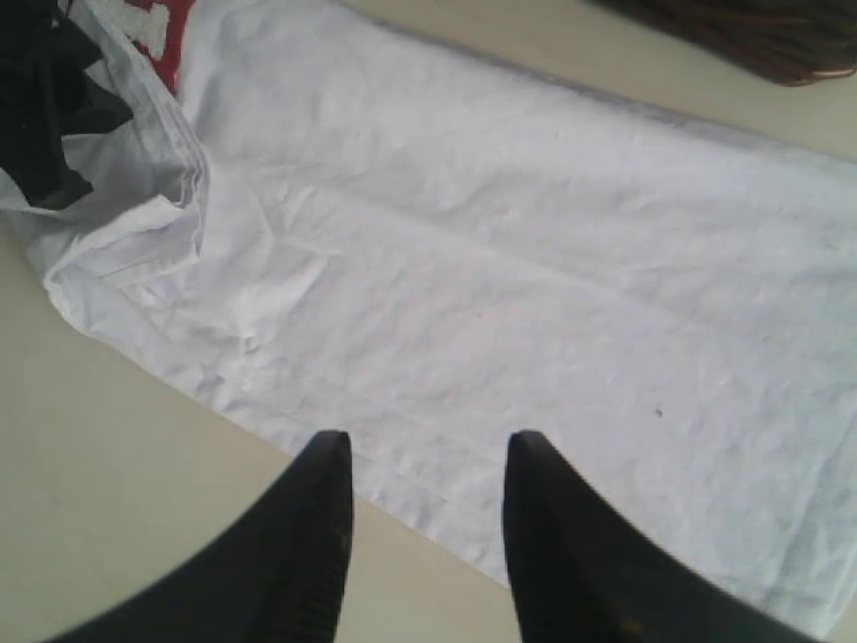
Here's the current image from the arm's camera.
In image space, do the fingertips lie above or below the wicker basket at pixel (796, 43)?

below

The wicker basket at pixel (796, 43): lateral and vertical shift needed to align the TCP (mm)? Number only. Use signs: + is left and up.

(-169, +74)

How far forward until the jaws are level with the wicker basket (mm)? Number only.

222

